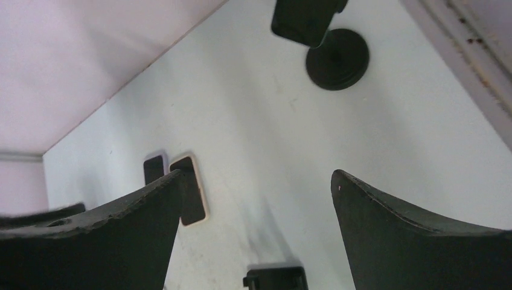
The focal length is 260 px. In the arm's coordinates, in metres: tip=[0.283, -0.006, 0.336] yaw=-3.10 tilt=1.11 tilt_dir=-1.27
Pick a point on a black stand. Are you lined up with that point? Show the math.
Black stand: pixel (338, 60)
Spot straight below the gripper: (350, 184)
Error right in the image ≈ -0.002 m
Error up in the image ≈ 0.217 m
Image right, in the arm's axes = (cos(yaw), sin(yaw)) = (cos(-3.10), sin(-3.10)) = (-0.999, -0.042)
Image up, in the arm's axes = (-sin(yaw), cos(yaw)) = (0.042, -0.999)
Move = error right × image right + error up × image up = -0.002 × (-0.999, -0.042) + 0.217 × (0.042, -0.999) = (0.011, -0.217) m
New position = tip + move = (0.283, -0.006) + (0.011, -0.217) = (0.294, -0.223) m
Distance to move = √(0.011² + (-0.217)²) = 0.217 m
Lined up (within 0.02 m)? 0.217 ≥ 0.02, so no
